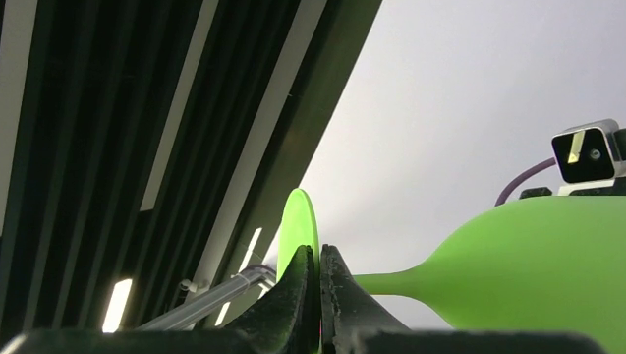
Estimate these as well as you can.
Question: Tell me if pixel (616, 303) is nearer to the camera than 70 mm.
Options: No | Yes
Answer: No

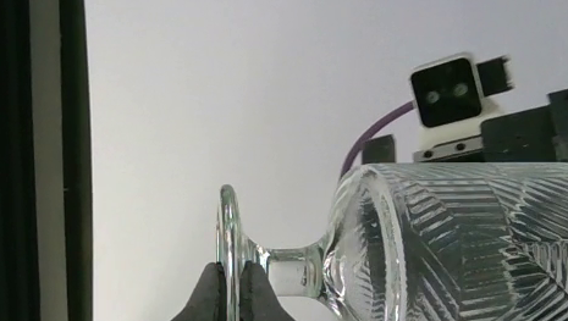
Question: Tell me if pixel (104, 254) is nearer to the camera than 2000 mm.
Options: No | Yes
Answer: Yes

